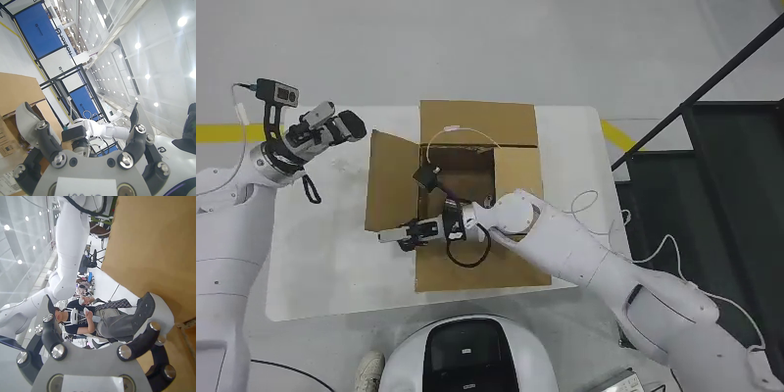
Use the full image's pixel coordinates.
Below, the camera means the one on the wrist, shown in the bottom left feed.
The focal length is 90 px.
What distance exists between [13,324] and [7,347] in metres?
0.115

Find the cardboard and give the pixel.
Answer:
(156, 252)

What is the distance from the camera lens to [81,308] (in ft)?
3.540

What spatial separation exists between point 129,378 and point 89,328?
3.187ft

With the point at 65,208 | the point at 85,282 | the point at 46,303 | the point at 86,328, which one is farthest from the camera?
the point at 85,282

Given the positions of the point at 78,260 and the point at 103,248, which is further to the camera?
the point at 103,248

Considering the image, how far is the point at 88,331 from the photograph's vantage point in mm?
963

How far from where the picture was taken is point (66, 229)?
206mm

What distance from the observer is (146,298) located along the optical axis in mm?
88

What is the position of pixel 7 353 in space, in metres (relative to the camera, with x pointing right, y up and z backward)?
(-0.293, -0.197, -0.257)

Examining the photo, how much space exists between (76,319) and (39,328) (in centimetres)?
99.8

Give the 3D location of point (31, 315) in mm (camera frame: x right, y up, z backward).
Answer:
(-308, -99, -393)

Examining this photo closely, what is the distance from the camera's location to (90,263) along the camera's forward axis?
2.974m

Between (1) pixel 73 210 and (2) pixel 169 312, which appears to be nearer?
(2) pixel 169 312

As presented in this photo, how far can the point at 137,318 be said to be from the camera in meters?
0.090

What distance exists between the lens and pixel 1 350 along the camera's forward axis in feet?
0.822

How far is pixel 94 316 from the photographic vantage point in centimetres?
103.4

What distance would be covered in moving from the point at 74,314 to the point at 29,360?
0.992m
